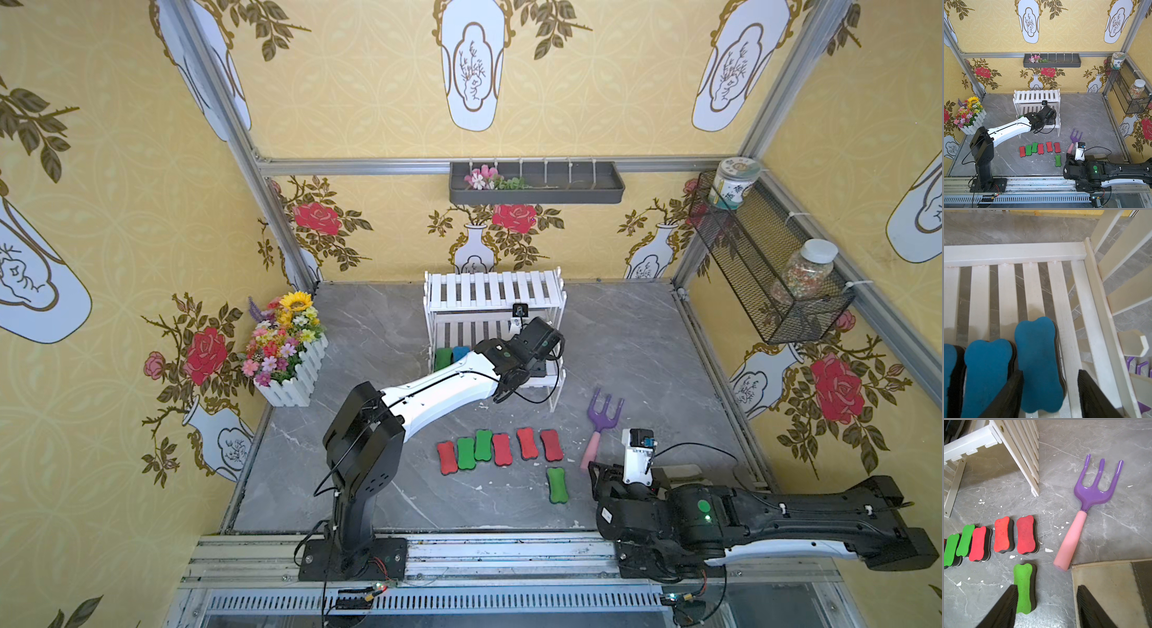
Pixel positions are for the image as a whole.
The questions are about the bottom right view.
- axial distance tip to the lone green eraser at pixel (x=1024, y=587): 2.6 in
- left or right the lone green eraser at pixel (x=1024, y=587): Left
